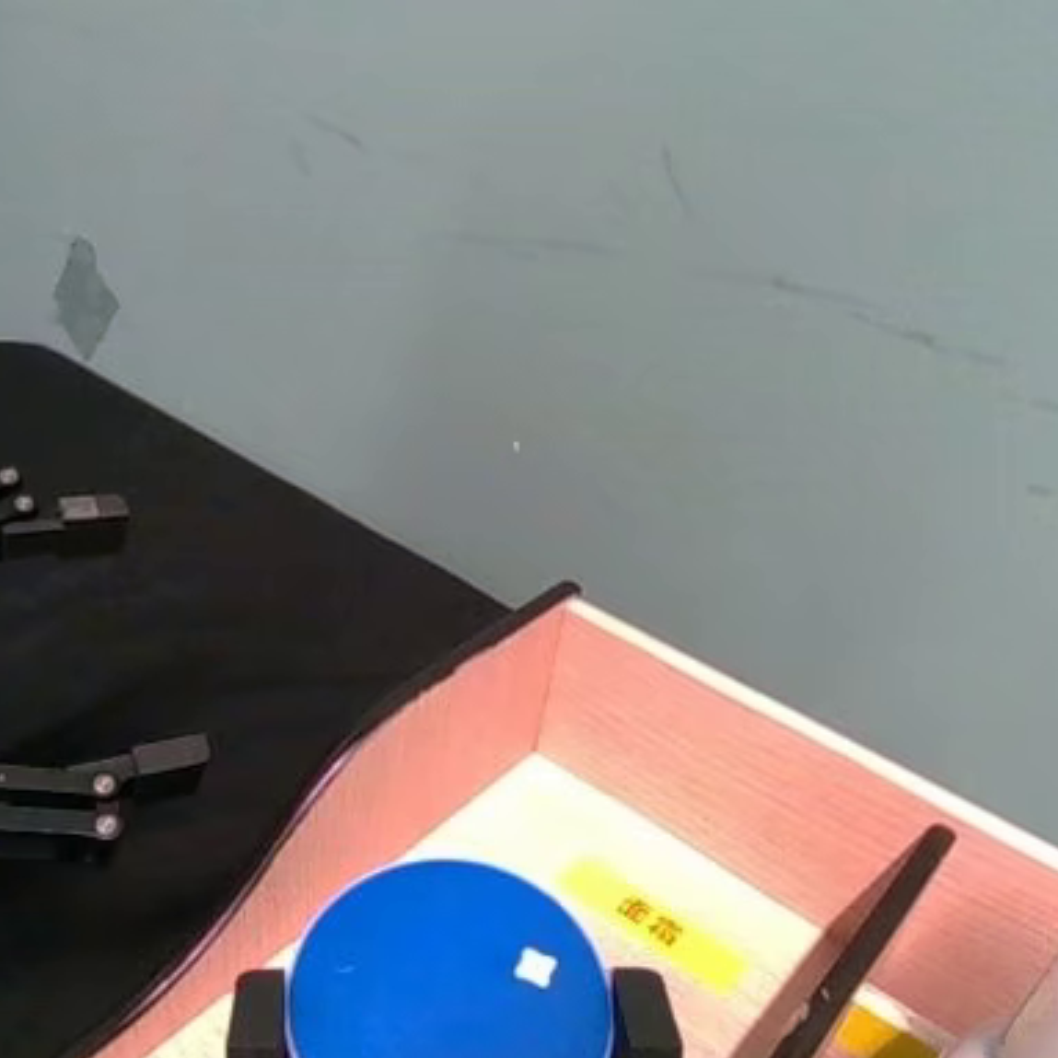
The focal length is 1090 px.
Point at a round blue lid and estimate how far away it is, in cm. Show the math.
Pixel: (451, 1028)
Endpoints: (288, 1013), (609, 1013)
Span in the image = 609 - 288 = 321 px
True span ~ 4.5 cm
Depth = focal length * true span / span in the image = 1090 * 4.5 / 321 = 15.3 cm
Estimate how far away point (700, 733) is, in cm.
27.6
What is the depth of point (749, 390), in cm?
40.4
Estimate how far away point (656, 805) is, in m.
0.297
